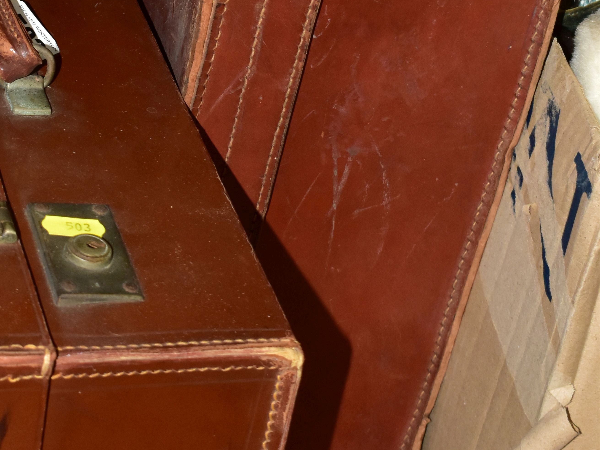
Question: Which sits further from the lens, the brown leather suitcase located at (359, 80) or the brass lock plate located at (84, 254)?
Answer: the brown leather suitcase

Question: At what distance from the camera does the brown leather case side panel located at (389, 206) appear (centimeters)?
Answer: ~112.0 cm

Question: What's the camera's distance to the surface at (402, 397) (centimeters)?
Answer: ~119.9 cm

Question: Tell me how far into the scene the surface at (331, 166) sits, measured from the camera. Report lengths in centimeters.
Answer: ~109.9 cm

